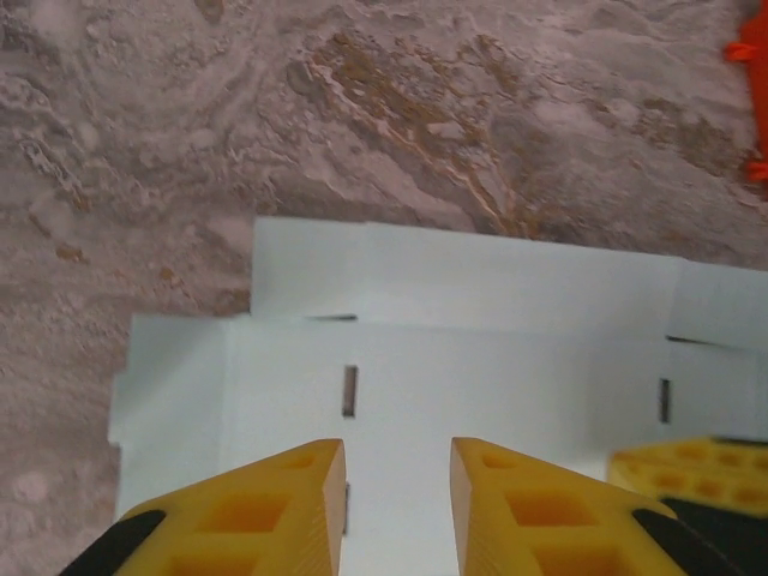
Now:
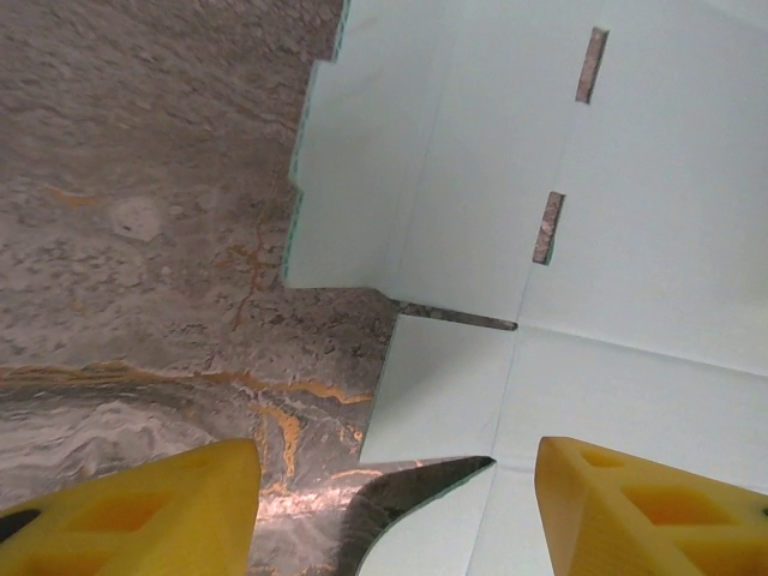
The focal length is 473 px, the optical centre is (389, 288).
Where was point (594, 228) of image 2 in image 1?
[372, 458]
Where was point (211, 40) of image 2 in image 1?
[89, 367]
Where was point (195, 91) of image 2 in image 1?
[77, 400]
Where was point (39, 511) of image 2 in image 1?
on the gripper
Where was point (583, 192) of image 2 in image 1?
[361, 434]
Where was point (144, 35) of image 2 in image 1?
[46, 370]
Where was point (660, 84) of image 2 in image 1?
[413, 352]
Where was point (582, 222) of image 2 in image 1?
[362, 455]
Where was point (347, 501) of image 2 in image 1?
out of view
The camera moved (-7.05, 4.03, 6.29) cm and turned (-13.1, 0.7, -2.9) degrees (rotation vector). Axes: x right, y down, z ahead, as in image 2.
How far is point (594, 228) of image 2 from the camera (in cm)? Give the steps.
In image 1: (372, 458)
Lens distortion: small
With the camera's turn undone = (372, 458) rotated by (13.1, -0.7, 2.9) degrees = (362, 342)
Shift in x = 362 − 594 = -232 px
Pixels from centre = 362 − 389 = -27 px
Depth = (focal length × move right − pixels from centre × move ahead) / shift = (473 × (-7.05) − (-27) × 6.29) / (-232) = (-3334.65 − (-169.83)) / (-232) = -3164.82 / (-232) = 13.6 cm
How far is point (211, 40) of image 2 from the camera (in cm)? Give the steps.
In image 1: (89, 367)
Lens distortion: small
With the camera's turn undone = (89, 367) rotated by (13.1, -0.7, 2.9) degrees = (82, 243)
Shift in y = 243 − 40 = 203 px
Pixels from centre = 243 − 288 = -45 px
Depth = (focal length × move down − pixels from centre × move ahead) / shift = (473 × 4.03 − (-45) × 6.29) / 203 = (1906.19 − (-283.05)) / 203 = 2189.24 / 203 = 10.8 cm
